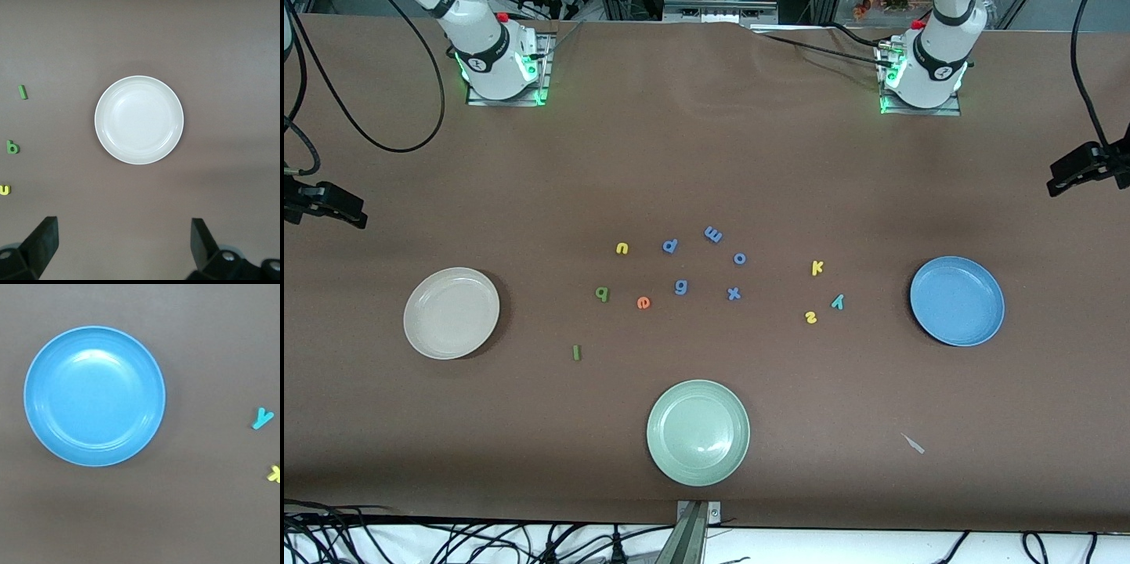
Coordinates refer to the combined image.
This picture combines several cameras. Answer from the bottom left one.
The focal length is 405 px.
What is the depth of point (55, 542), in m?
0.628
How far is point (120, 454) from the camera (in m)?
0.582
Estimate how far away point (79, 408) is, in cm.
58.2
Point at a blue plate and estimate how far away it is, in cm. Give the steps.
Location: (96, 395)
Endpoints: (23, 396), (166, 396)
Size in the image = 166 - 23 = 143 px
True size ~ 19.9 cm
Depth = focal length * true size / size in the image = 405 * 19.9 / 143 = 56.4 cm
